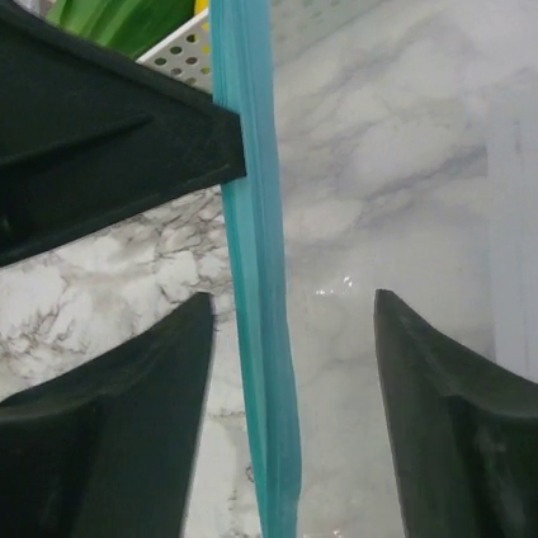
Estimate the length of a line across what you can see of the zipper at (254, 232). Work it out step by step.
Actual span ≈ 1.7 cm
Endpoints: (227, 235), (282, 231)
Span in pixels = √((282 - 227)² + (235 - 231)²) = 55 px
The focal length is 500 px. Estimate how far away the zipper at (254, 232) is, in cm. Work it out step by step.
Distance = focal length · actual span / span in pixels = 500 · 1.7 / 55 = 15.5 cm
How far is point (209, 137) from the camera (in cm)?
14.1
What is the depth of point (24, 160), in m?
0.13
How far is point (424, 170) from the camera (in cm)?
30.8
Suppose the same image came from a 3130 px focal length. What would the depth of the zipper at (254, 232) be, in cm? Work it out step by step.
Distance = focal length · actual span / span in pixels = 3130 · 1.7 / 55 = 96.7 cm
